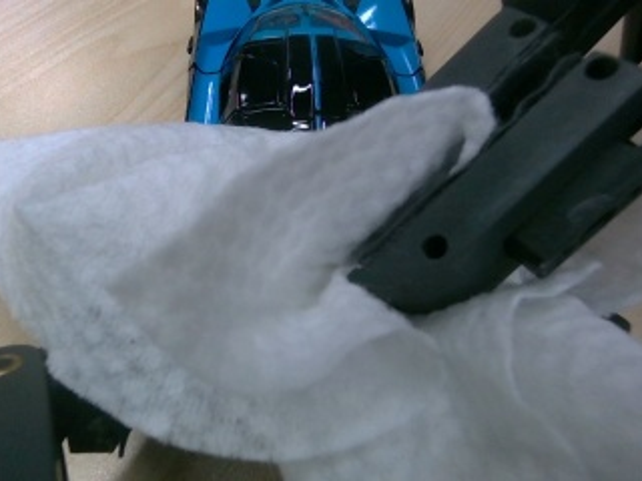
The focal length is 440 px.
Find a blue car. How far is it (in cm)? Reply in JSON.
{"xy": [299, 61], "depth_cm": 10.2}
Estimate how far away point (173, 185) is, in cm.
6.2
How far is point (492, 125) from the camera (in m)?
0.056
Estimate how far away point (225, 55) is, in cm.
12.0
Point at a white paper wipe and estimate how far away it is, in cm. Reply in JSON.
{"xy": [155, 281], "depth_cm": 5.2}
